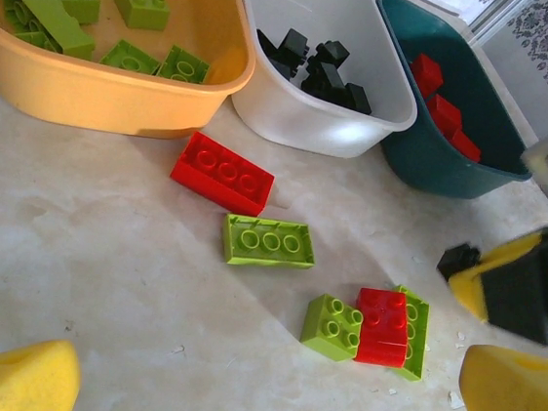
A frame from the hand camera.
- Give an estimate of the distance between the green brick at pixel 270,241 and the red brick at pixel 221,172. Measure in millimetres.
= 57
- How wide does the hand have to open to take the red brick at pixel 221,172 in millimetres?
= 36
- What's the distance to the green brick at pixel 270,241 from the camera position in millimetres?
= 263
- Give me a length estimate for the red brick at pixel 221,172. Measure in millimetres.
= 64
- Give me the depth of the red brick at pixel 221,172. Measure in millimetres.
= 257
